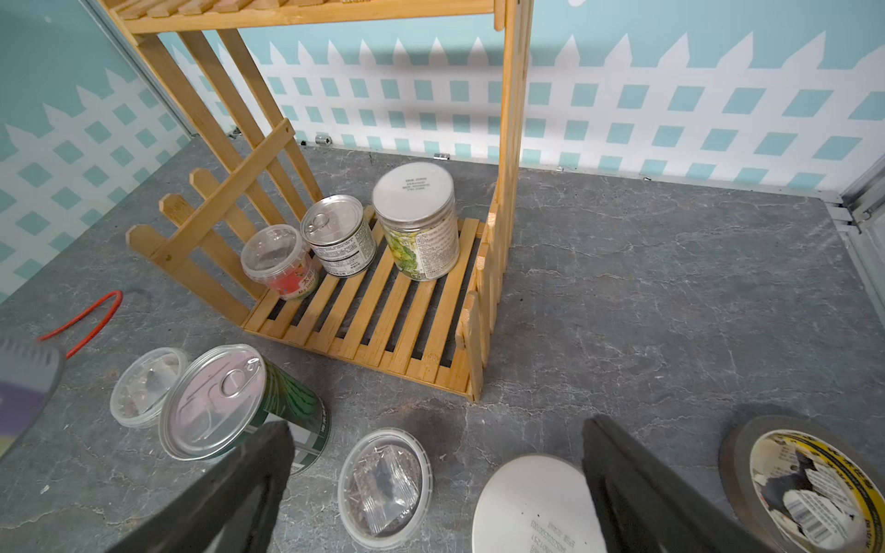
State whether the tape roll appears left or right of the gripper.
Answer: right
For alignment with the white-lidded jar at 413,194, how should the TCP move across and up or down in its own frame in centimeters?
Answer: left 2.6 centimetres; up 0.9 centimetres
In image space from the wrist cam, does the gripper go up or down toward the tape roll?
Answer: down
